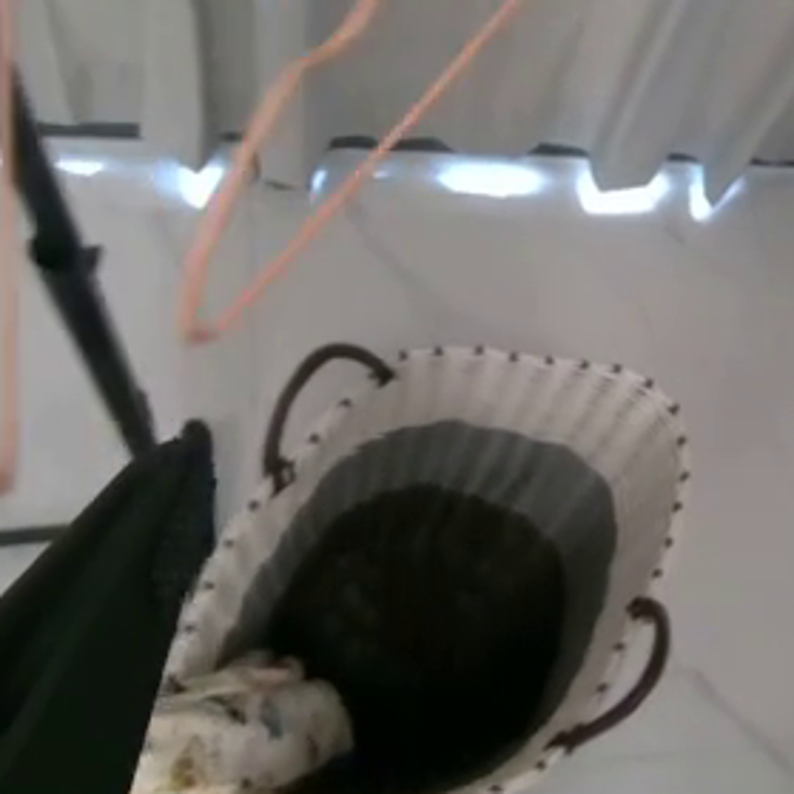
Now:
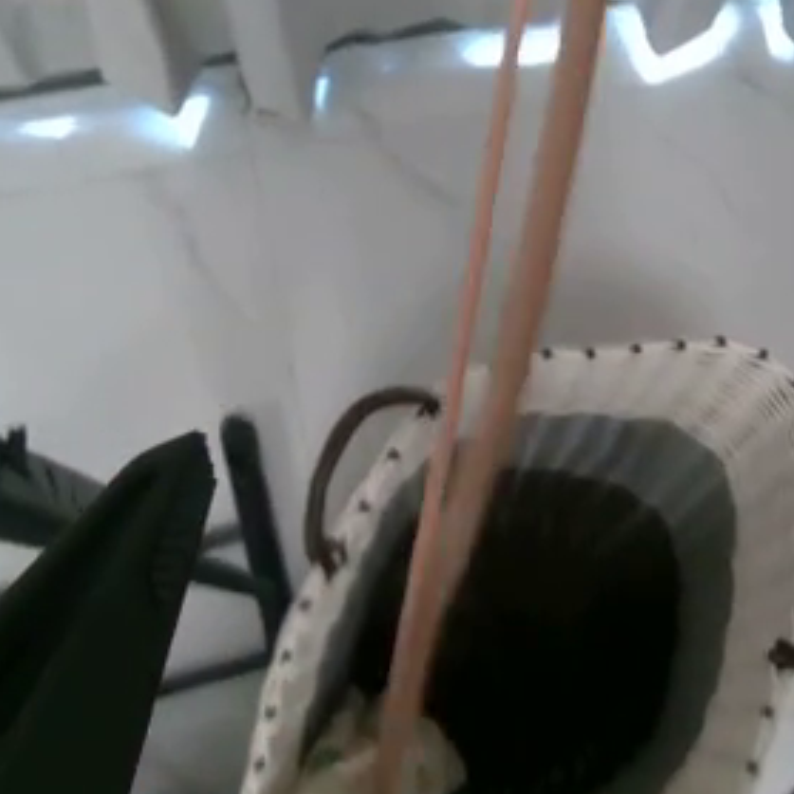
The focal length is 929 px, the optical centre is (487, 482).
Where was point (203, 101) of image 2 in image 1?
[220, 166]
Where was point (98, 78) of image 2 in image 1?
[134, 132]
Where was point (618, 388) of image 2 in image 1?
[533, 402]
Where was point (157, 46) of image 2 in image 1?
[199, 116]
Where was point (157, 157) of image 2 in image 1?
[170, 203]
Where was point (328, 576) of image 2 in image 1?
[277, 489]
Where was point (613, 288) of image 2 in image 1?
hidden
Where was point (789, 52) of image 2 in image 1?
[705, 214]
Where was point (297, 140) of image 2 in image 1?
[293, 212]
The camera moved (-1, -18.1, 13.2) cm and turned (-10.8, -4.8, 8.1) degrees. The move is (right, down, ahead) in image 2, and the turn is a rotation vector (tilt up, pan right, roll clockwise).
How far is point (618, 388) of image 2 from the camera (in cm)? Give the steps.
Match in image 1: (533, 402)
Lens distortion: small
Without the rotation = (533, 402) rotated by (10.8, 4.8, -8.1) degrees = (590, 208)
Parallax in y = 208 - 388 = -180 px
Pixels from centre = 208 - 482 = -274 px
Depth = (focal length * move down - pixels from centre * move ahead) / parallax = (929 * (-18.1) - (-274) * 13.2) / (-180) = (-16814.9 - (-3616.8)) / (-180) = -13198.1 / (-180) = 73.3 cm
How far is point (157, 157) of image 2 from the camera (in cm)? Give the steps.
Match in image 1: (170, 203)
Lens distortion: small
Without the rotation = (170, 203) rotated by (10.8, 4.8, -8.1) degrees = (185, 56)
Parallax in y = 56 - 157 = -101 px
Pixels from centre = 56 - 482 = -426 px
Depth = (focal length * move down - pixels from centre * move ahead) / parallax = (929 * (-18.1) - (-426) * 13.2) / (-101) = (-16814.9 - (-5623.2)) / (-101) = -11191.7 / (-101) = 110.8 cm
